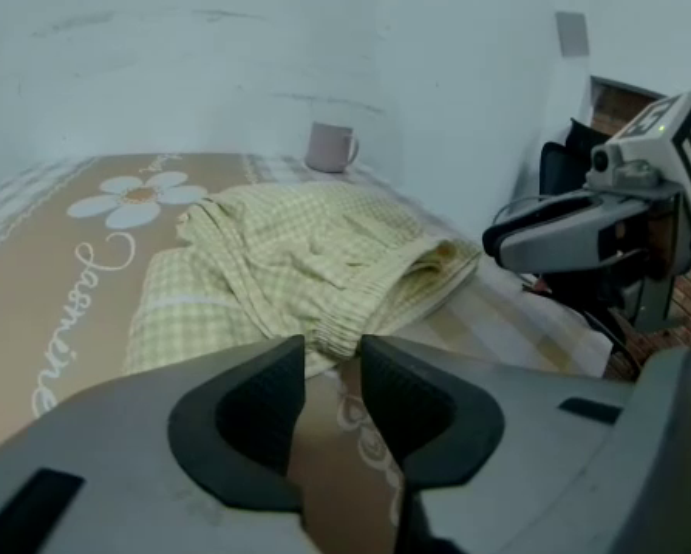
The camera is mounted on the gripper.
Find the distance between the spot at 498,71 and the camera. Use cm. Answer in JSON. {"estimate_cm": 53.6}
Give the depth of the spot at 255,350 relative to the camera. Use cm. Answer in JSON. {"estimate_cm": 8.7}
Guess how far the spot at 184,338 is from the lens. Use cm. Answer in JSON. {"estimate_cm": 8.7}
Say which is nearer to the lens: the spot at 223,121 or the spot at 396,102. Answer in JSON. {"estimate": "spot at 223,121"}
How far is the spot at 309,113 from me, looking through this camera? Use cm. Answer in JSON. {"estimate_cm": 43.1}
